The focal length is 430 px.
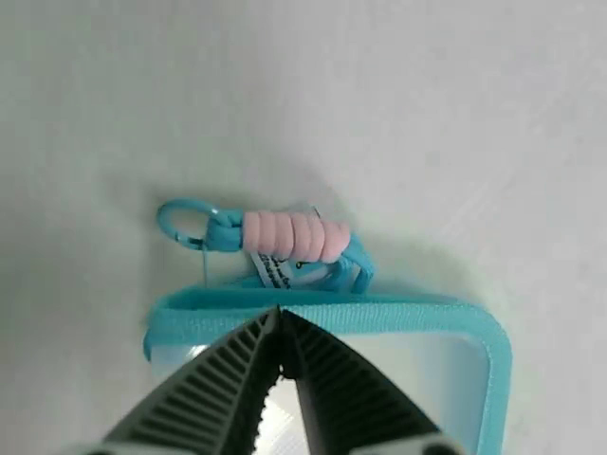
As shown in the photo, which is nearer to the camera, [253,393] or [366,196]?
[253,393]

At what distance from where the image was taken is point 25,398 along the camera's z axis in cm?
19.9

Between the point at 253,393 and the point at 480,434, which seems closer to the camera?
the point at 253,393

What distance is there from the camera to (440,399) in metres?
0.212

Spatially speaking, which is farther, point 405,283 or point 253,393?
point 405,283

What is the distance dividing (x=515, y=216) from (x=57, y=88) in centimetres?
20.9

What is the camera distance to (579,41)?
0.191m

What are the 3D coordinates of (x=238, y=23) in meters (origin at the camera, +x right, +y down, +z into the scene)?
(-0.028, -0.089, 0.184)

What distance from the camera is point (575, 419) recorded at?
21.3 cm

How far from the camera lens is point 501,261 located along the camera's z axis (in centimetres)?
19.8

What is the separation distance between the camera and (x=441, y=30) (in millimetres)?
186

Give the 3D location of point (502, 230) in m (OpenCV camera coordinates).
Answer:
(0.091, 0.000, 0.197)

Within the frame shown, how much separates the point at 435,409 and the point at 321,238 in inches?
4.22

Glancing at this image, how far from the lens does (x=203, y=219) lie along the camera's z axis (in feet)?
0.633

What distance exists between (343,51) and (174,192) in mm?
97

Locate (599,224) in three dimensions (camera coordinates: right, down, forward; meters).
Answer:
(0.139, -0.003, 0.201)

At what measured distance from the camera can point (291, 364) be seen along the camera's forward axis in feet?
0.387

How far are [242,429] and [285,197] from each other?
0.382 feet

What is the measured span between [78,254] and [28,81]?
0.252 feet

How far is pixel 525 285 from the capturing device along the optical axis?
201 millimetres

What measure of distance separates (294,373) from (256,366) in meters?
0.012
